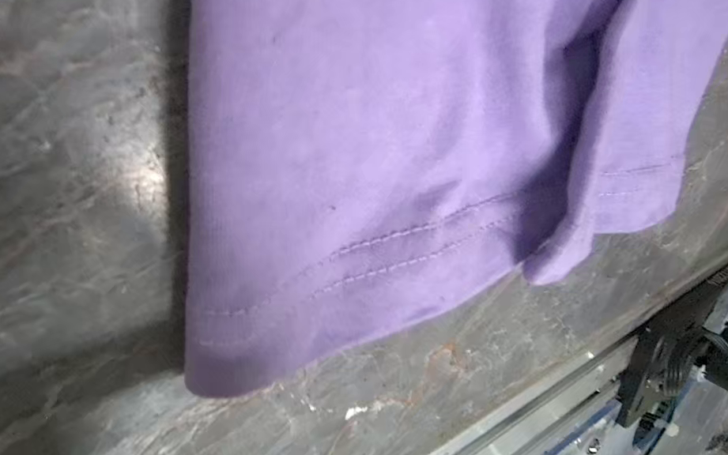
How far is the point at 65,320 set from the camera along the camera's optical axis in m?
0.084

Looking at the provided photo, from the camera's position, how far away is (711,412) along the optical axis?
22.87 inches

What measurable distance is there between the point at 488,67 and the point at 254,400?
8.7cm

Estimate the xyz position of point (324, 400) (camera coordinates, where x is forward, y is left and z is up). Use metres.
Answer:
(0.144, 0.012, -0.044)

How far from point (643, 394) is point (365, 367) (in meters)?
0.255

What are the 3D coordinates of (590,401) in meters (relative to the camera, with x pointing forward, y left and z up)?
(0.312, -0.120, -0.089)

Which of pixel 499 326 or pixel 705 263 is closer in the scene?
pixel 499 326

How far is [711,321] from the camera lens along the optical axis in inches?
14.24

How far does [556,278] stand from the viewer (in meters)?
0.168

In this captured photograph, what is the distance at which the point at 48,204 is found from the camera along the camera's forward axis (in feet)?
0.247

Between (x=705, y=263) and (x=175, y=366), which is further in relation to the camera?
(x=705, y=263)

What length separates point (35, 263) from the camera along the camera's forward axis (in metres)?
0.077

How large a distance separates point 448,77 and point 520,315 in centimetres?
12.1

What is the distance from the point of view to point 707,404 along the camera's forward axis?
0.545m

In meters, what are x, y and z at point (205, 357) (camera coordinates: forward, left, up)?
(0.101, 0.032, -0.024)

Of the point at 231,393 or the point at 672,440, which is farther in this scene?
the point at 672,440

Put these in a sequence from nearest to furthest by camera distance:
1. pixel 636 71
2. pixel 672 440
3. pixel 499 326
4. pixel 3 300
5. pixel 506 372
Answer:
pixel 3 300, pixel 636 71, pixel 499 326, pixel 506 372, pixel 672 440

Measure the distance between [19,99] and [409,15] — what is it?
65mm

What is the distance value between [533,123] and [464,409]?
0.382ft

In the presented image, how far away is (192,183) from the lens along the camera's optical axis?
3.45 inches

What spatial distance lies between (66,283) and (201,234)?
0.077 feet

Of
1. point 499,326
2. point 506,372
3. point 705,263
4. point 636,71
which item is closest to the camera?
point 636,71

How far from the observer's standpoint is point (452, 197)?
0.424 feet
